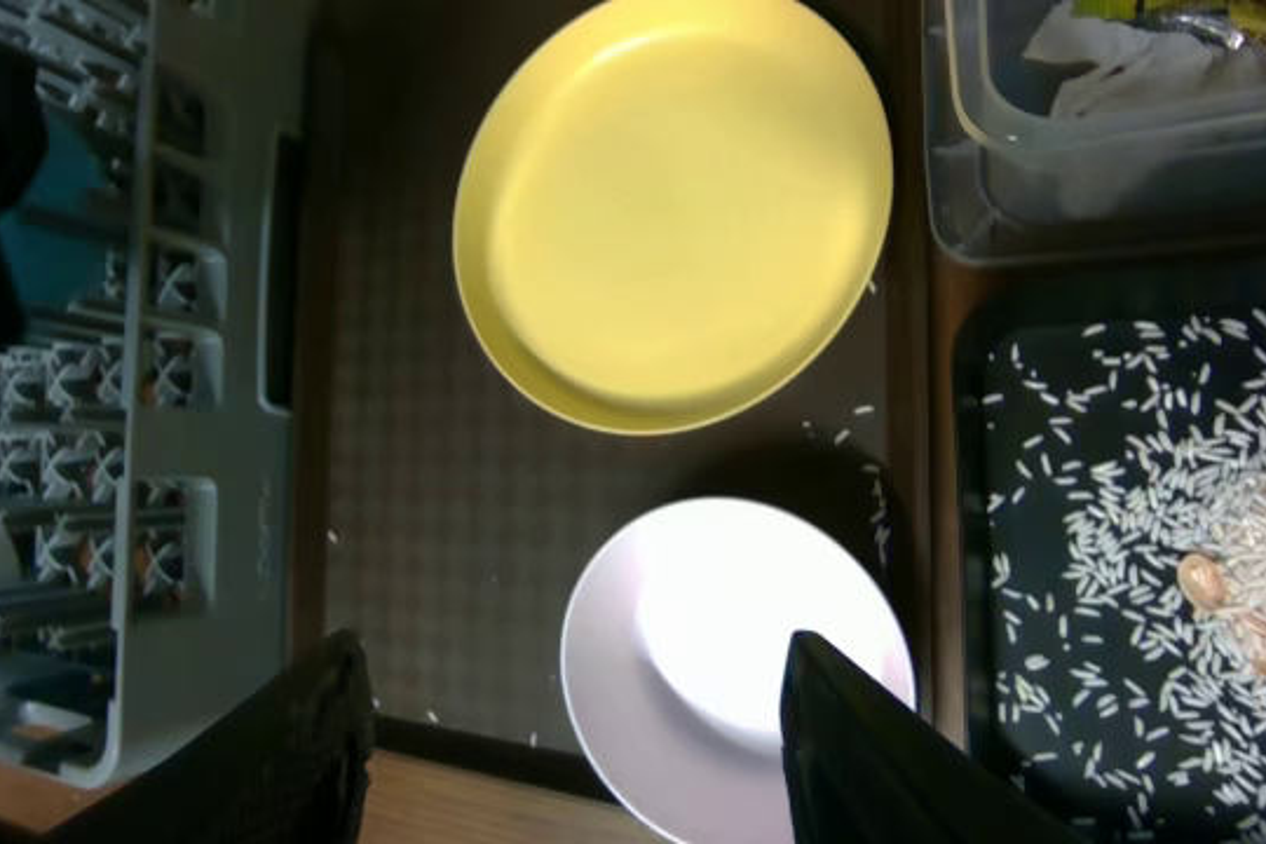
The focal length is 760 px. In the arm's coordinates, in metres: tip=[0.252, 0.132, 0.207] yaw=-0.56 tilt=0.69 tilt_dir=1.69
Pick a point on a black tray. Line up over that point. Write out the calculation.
Black tray: at (1039, 317)
Where the gripper would land: (821, 564)
Error right in the picture: about 0.070 m
Error up in the picture: about 0.085 m
Picture right, in the arm's axes = (cos(yaw), sin(yaw)) = (cos(-0.56), sin(-0.56)) = (0.847, -0.531)
Picture up, in the arm's axes = (-sin(yaw), cos(yaw)) = (0.531, 0.847)
Move = error right * picture right + error up * picture up = 0.070 * (0.847, -0.531) + 0.085 * (0.531, 0.847) = (0.104, 0.035) m
Goal = tip + move = (0.252, 0.132) + (0.104, 0.035) = (0.356, 0.167) m
Length of the move = sqrt(0.104^2 + 0.035^2) = 0.110 m
Lined up before moving (within 0.02 m)? 0.110 >= 0.02, so no
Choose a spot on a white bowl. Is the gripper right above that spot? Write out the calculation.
White bowl: at (718, 575)
Where the gripper would land: (821, 564)
Error right in the picture: about -0.042 m
Error up in the picture: about -0.008 m
Picture right, in the arm's axes = (cos(yaw), sin(yaw)) = (cos(-0.56), sin(-0.56)) = (0.847, -0.531)
Picture up, in the arm's axes = (-sin(yaw), cos(yaw)) = (0.531, 0.847)
Move = error right * picture right + error up * picture up = -0.042 * (0.847, -0.531) + (-0.008) * (0.531, 0.847) = (-0.040, 0.016) m
Goal = tip + move = (0.252, 0.132) + (-0.040, 0.016) = (0.212, 0.148) m
Length of the move = sqrt((-0.040)^2 + 0.016^2) = 0.043 m
Lined up (within 0.02 m)? 0.043 >= 0.02, so no
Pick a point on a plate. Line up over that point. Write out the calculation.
Plate: at (676, 198)
Where the gripper would land: (821, 564)
Error right in the picture: about -0.060 m
Error up in the picture: about 0.149 m
Picture right, in the arm's axes = (cos(yaw), sin(yaw)) = (cos(-0.56), sin(-0.56)) = (0.847, -0.531)
Picture up, in the arm's axes = (-sin(yaw), cos(yaw)) = (0.531, 0.847)
Move = error right * picture right + error up * picture up = -0.060 * (0.847, -0.531) + 0.149 * (0.531, 0.847) = (0.028, 0.158) m
Goal = tip + move = (0.252, 0.132) + (0.028, 0.158) = (0.280, 0.290) m
Length of the move = sqrt(0.028^2 + 0.158^2) = 0.160 m
Lined up before moving (within 0.02 m)? 0.160 >= 0.02, so no
